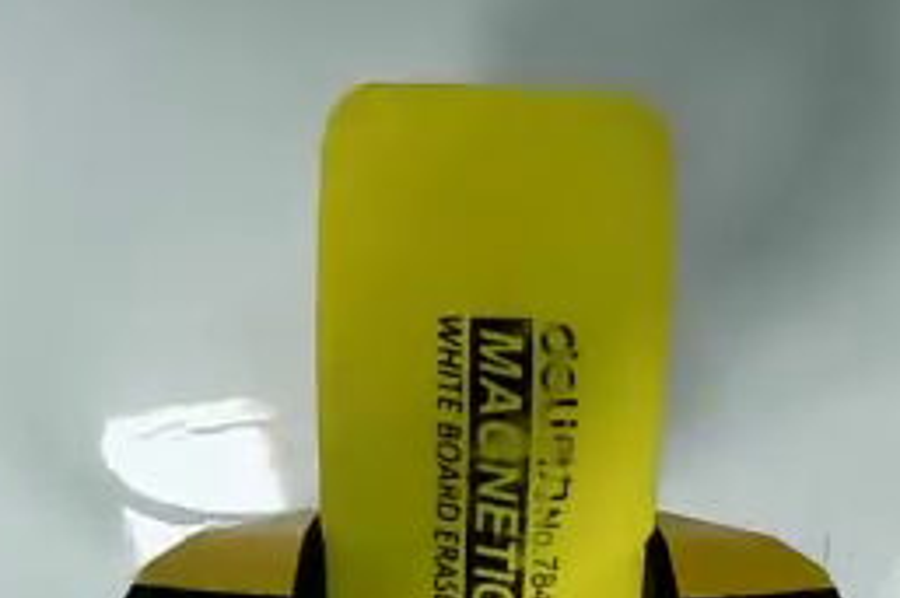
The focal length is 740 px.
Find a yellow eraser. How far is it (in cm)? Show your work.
Pixel: (492, 222)
Endpoints: (320, 433), (660, 433)
Size in pixels = 660 - 320 = 340 px
Real size ≈ 4.3 cm
Depth = focal length · real size / size in pixels = 740 · 4.3 / 340 = 9.4 cm
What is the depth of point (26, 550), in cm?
18.0
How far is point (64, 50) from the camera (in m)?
0.177
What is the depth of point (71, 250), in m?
0.179
